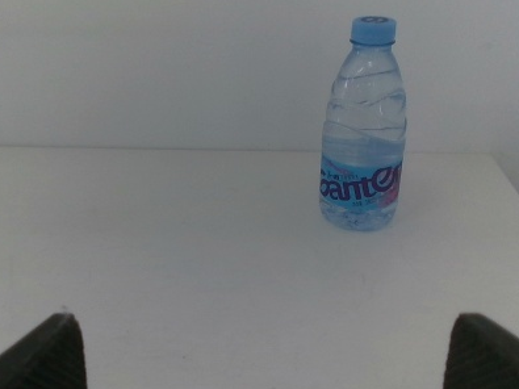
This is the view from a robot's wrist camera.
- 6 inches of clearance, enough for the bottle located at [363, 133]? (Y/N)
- Y
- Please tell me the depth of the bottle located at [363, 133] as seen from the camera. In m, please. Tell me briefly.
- The distance between the lens and the bottle located at [363, 133] is 0.446 metres.
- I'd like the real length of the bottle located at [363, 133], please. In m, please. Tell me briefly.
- The longest visible dimension of the bottle located at [363, 133] is 0.163 metres.
